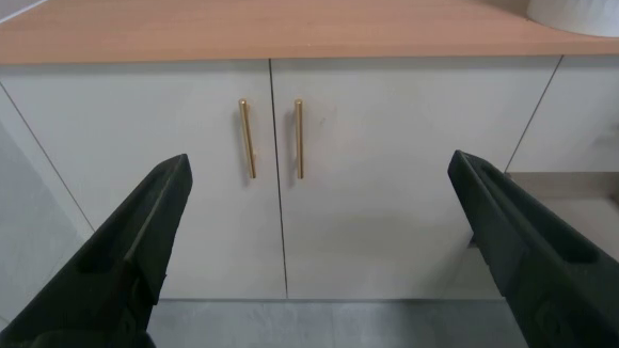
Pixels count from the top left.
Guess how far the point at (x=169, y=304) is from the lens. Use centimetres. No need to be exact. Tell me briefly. The point at (x=169, y=304) appears at a camera distance of 105 centimetres.
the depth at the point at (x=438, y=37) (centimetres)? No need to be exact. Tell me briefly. The point at (x=438, y=37) lies at roughly 50 centimetres from the camera.
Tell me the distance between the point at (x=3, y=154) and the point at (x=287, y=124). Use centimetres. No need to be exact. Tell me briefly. The estimated distance from the point at (x=287, y=124) to the point at (x=3, y=154) is 48 centimetres.
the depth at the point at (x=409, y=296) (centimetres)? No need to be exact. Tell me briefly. From the viewpoint of this photo, the point at (x=409, y=296) is 94 centimetres away.
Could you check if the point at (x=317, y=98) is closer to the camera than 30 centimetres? Nope.
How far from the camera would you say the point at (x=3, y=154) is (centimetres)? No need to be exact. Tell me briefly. Measured from the camera, the point at (x=3, y=154) is 56 centimetres away.
